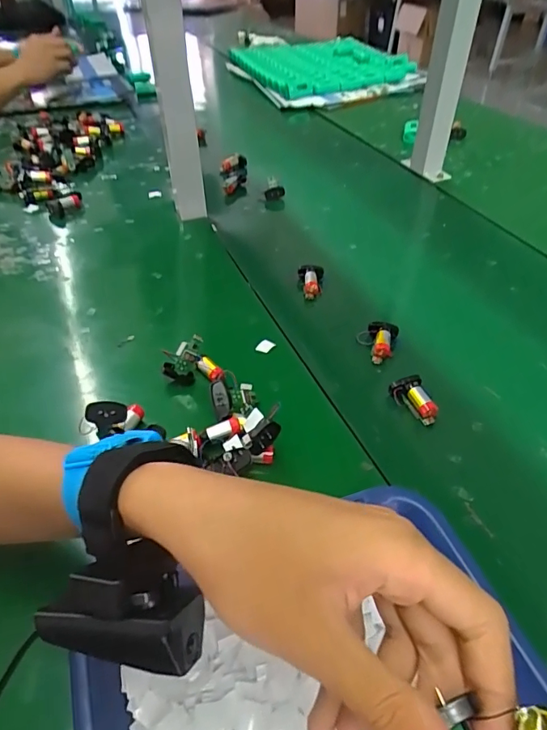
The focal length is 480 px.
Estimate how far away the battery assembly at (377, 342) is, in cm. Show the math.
Endpoints: (362, 345), (394, 324)
True span ≈ 4.1 cm
Span in the image = √((394 − 362)² + (345 − 324)²) = 38 px
Distance = focal length × true span ÷ span in the image = 480 × 4.1 ÷ 38 = 51.8 cm
